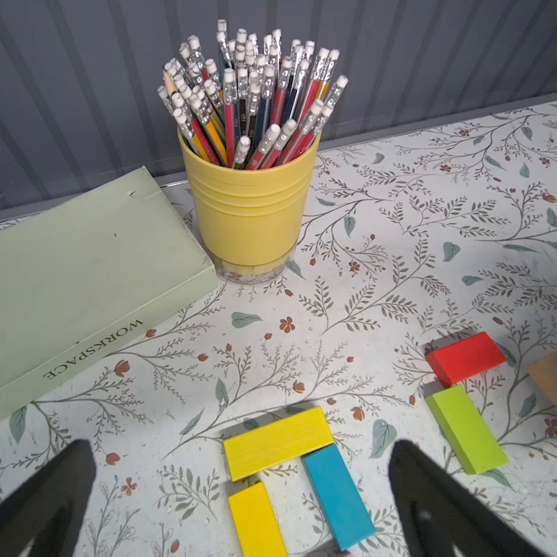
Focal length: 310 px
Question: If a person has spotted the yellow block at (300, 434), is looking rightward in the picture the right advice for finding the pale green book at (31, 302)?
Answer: no

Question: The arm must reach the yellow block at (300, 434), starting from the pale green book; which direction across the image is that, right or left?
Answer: right

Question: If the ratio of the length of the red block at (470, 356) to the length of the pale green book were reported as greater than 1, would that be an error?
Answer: yes

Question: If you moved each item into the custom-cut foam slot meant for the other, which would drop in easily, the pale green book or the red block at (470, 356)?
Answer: the red block

